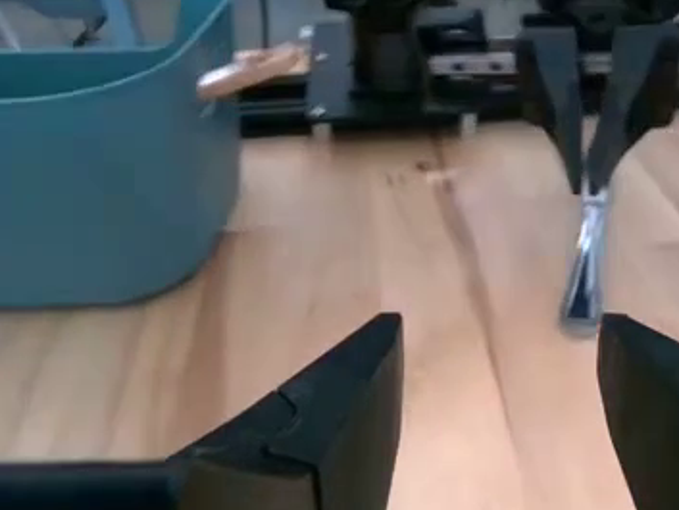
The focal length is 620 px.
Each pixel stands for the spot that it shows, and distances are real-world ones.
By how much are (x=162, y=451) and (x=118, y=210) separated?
4.12 inches

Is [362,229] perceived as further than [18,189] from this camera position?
Yes

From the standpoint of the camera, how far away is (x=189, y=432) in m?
0.266

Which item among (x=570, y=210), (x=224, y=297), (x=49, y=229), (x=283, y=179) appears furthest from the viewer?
(x=283, y=179)

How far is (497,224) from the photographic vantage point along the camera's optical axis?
35.4cm

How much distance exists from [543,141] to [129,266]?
279mm

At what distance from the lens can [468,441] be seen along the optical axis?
0.798ft

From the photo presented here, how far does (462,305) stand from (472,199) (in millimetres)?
96

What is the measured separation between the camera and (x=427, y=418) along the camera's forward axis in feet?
0.834

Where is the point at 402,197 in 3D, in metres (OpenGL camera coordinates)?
(0.040, 0.036, -0.386)

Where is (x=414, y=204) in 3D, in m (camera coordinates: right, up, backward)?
(0.047, 0.031, -0.379)

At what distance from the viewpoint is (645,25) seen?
253mm

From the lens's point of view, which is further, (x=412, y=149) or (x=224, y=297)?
(x=412, y=149)

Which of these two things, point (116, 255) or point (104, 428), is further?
point (116, 255)

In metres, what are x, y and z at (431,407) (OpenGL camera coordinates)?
(0.039, -0.063, -0.258)

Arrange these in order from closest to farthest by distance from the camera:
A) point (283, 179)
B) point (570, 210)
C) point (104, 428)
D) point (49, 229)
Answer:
point (104, 428), point (49, 229), point (570, 210), point (283, 179)

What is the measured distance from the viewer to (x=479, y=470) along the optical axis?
0.763ft

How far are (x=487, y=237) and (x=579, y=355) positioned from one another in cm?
9.6

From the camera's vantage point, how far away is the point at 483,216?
36.3 cm

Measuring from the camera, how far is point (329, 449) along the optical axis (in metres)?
0.066

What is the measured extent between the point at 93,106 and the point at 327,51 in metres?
0.310

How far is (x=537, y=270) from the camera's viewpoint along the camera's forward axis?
32.0cm

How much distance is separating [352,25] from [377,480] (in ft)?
1.308
